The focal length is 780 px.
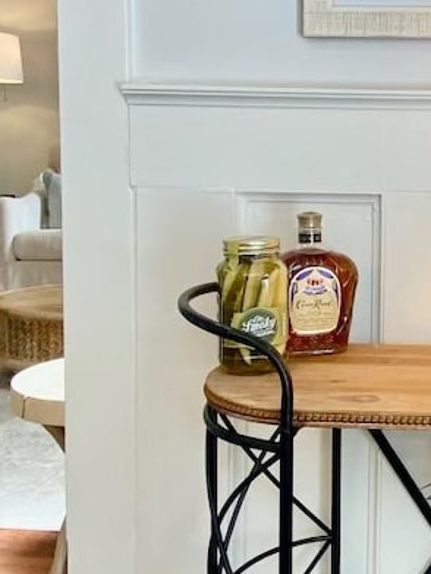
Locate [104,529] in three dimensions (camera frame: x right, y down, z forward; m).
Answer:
(-0.18, 0.39, 1.35)

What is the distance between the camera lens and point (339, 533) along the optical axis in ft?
4.29

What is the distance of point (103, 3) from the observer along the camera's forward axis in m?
1.16

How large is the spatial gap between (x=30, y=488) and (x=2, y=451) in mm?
301

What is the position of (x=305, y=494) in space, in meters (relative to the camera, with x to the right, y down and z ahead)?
(0.15, 0.33, 1.32)

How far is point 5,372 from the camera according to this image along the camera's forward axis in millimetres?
3412

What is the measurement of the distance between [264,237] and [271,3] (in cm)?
38

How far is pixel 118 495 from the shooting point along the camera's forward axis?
134 centimetres

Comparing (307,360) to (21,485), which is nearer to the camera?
(307,360)

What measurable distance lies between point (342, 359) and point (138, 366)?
1.15 feet

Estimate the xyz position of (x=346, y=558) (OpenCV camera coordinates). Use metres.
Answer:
(0.21, 0.43, 1.34)

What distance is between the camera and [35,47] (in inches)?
177

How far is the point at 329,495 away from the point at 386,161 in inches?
21.4

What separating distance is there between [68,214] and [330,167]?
425 millimetres

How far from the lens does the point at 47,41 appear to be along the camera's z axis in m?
4.48

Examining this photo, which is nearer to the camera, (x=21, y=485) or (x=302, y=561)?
(x=302, y=561)

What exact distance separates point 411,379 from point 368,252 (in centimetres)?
27

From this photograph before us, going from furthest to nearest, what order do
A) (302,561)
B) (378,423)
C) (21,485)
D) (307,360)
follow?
(21,485)
(302,561)
(307,360)
(378,423)

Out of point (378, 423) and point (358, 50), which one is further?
point (358, 50)

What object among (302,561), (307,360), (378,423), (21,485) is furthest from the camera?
(21,485)

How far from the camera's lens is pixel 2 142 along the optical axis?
4616mm

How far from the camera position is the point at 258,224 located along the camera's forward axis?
1.24 m

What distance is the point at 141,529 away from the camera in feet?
4.41
